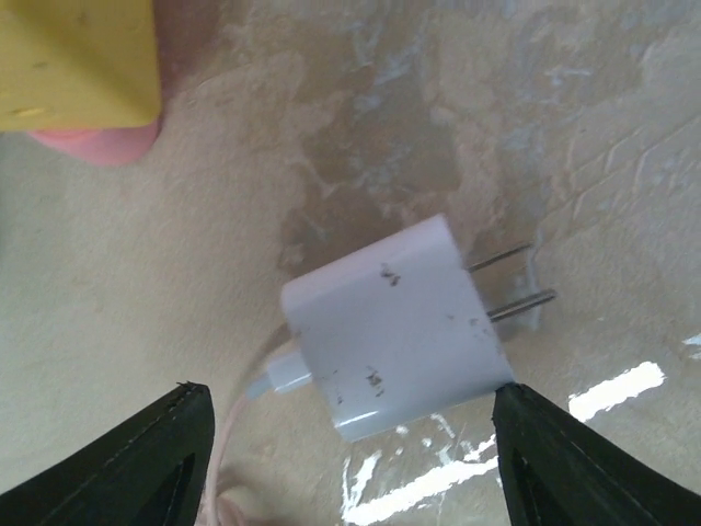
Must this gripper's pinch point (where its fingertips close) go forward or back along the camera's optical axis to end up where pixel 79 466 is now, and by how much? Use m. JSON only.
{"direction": "back", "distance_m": 0.037}

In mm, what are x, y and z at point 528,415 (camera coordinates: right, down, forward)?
(32, 28, 78)

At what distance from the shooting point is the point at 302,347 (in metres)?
0.10

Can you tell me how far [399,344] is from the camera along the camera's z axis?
0.303 ft

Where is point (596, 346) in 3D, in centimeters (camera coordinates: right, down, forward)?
(6.2, 2.2, 10.8)

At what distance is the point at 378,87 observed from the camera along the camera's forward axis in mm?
115

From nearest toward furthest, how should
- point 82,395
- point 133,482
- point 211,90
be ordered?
point 133,482
point 211,90
point 82,395

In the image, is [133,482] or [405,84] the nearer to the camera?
[133,482]

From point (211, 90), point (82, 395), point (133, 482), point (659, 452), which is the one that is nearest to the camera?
point (133, 482)

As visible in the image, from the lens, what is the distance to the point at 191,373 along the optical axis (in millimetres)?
139

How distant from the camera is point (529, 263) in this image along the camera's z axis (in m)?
0.11

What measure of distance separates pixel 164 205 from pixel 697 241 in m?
0.15

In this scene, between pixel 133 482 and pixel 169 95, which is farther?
pixel 169 95

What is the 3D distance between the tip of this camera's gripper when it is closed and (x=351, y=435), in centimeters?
0.9

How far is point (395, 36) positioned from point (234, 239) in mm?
73

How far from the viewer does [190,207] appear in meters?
0.13

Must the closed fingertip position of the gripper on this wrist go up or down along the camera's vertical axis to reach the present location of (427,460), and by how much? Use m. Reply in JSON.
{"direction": "down", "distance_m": 0.024}

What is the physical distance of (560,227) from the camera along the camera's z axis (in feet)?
0.35

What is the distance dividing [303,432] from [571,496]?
0.08 meters

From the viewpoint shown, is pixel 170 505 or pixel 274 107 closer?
pixel 170 505

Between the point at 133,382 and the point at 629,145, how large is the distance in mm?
163

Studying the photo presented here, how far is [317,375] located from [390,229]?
0.145 feet

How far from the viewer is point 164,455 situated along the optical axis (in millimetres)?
73

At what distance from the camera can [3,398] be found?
161mm

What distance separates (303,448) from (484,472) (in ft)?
0.17

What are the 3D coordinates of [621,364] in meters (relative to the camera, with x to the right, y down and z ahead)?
(0.068, 0.026, 0.107)

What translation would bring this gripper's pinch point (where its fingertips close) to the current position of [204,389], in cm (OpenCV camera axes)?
(-3.2, -0.6, -0.4)
